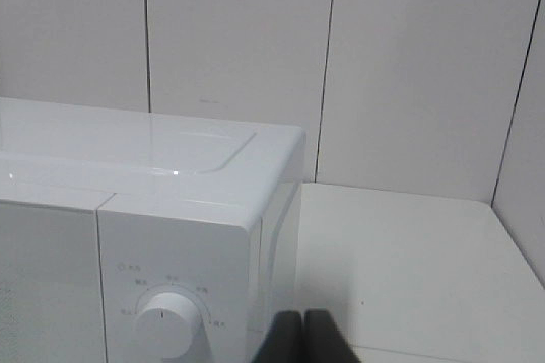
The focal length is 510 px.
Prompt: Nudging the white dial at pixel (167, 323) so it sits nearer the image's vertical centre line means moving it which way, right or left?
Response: Right

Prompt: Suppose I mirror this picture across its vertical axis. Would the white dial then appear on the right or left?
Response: Right

